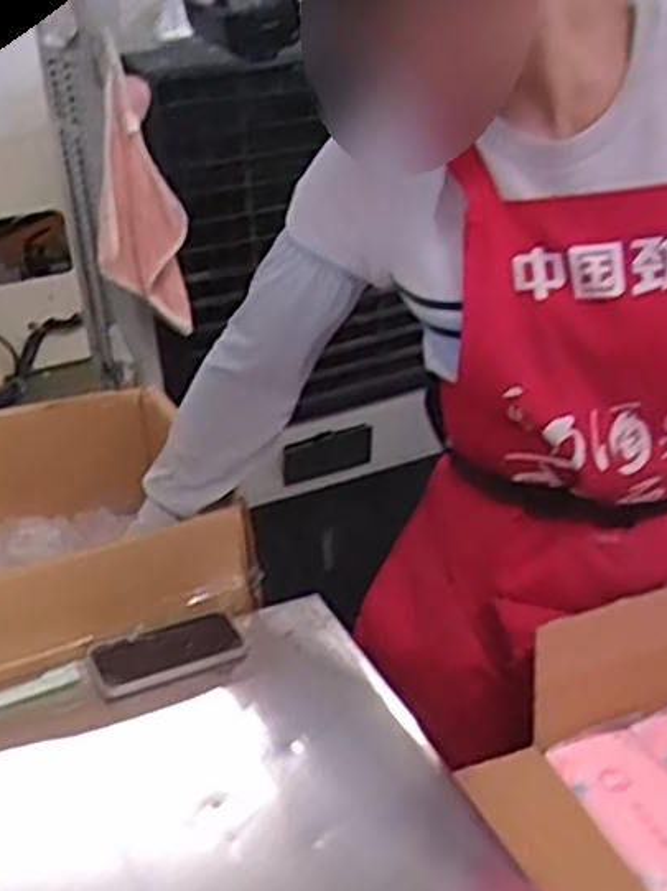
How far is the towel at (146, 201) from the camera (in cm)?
153.8
